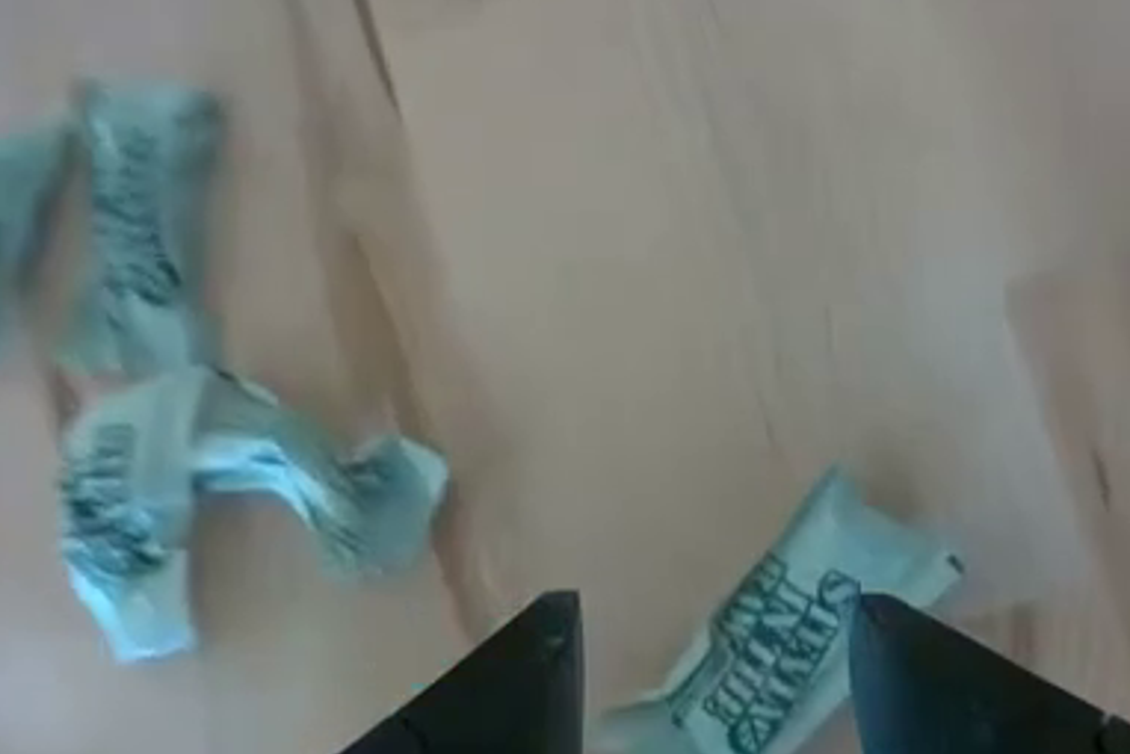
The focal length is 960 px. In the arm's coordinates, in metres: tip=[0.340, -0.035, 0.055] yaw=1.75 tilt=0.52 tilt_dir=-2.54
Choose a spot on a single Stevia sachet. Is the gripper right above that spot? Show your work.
Single Stevia sachet: pixel (773, 663)
Going straight down, the gripper lands at: (760, 619)
Error right in the image ≈ 0.002 m
Error up in the image ≈ -0.006 m
Image right, in the arm's axes = (cos(yaw), sin(yaw)) = (cos(1.75), sin(1.75)) = (-0.178, 0.984)
Image up, in the arm's axes = (-sin(yaw), cos(yaw)) = (-0.984, -0.178)
Move = error right · image right + error up · image up = 0.002 · (-0.178, 0.984) + (-0.006) · (-0.984, -0.178) = (0.006, 0.003) m
Target = tip + move = (0.340, -0.035) + (0.006, 0.003) = (0.346, -0.032) m
Length of the move = √(0.006² + 0.003²) = 0.007 m
Lined up (within 0.02 m)? 0.007 < 0.02, so yes
